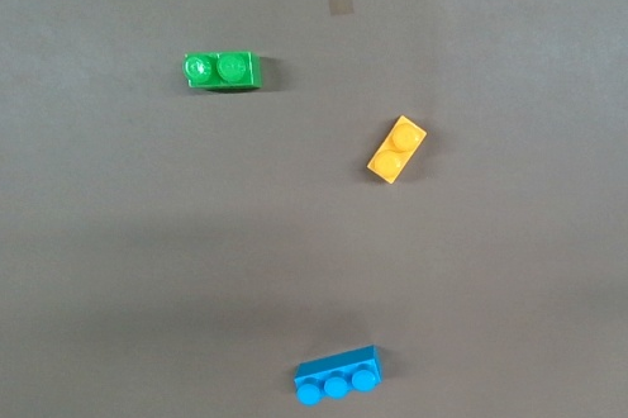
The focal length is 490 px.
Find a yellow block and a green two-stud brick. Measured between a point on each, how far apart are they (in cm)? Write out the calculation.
Yellow block: pixel (405, 136), depth ≈ 47.8 cm
Green two-stud brick: pixel (223, 69), depth ≈ 45.8 cm
Gap across the image ≈ 18.1 cm
Depth gap = 47.8 - 45.8 = 2.0 cm
Straight-line distance = √(gap across the image² + depth gap²) = √(18.1² + 2.0²) = 18.2 cm
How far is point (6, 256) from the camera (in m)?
0.55
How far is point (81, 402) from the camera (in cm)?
59.6
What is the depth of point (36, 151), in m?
0.52
